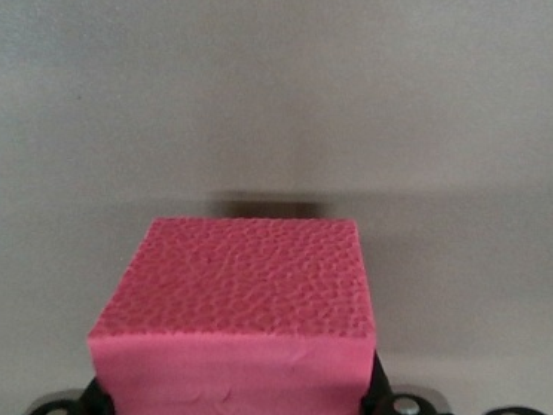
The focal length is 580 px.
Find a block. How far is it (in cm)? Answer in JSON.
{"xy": [232, 341], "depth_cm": 11.5}
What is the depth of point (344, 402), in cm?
12.0
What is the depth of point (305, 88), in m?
0.177
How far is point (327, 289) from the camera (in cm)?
13.2
